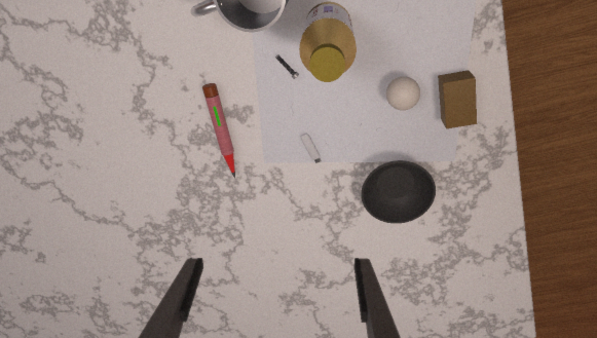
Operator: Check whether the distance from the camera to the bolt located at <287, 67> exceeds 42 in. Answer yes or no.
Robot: No.
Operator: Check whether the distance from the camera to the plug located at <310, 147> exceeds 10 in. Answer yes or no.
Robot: Yes.
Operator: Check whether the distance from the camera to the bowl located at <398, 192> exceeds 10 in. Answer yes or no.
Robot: Yes.
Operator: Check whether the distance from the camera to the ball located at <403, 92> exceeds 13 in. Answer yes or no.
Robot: Yes.
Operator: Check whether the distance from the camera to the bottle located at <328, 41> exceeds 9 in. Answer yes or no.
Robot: Yes.
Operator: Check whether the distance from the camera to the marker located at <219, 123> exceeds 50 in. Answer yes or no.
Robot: No.
